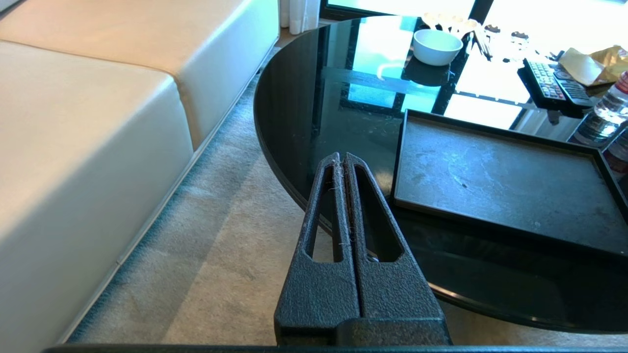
- Distance, pixel (x=527, y=26) to pixel (x=531, y=263)?
1. 376.6 cm 2. 203.8 cm
- 2.
- From the viewpoint of this shot, is pixel (x=384, y=61) under 41 cm away?
1. No 2. Yes
- 1.
- Report the depth value at pixel (x=258, y=194).
1. 217.2 cm 2. 104.6 cm
- 2.
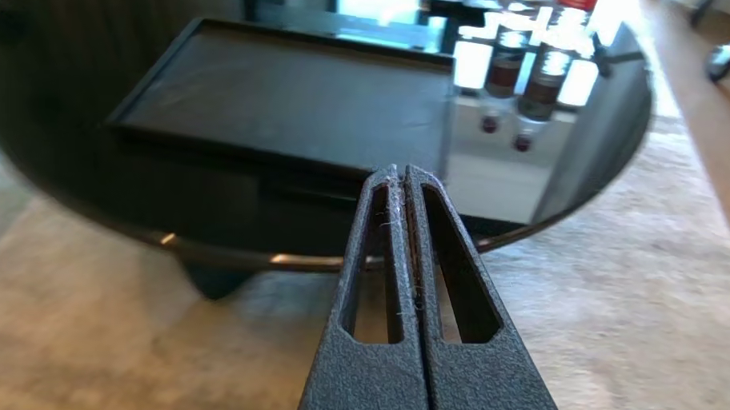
- Distance, pixel (x=679, y=124) to pixel (x=9, y=85)?
1. 151.5 cm 2. 86.1 cm 3. 266.4 cm 4. 468.5 cm
- 1.
- From the viewpoint of this shot, is pixel (x=679, y=124) under 240 cm away?
1. No 2. Yes
- 2.
- Report the depth value at pixel (x=266, y=110).
1. 42.2 cm 2. 85.0 cm 3. 59.9 cm 4. 120.6 cm
- 3.
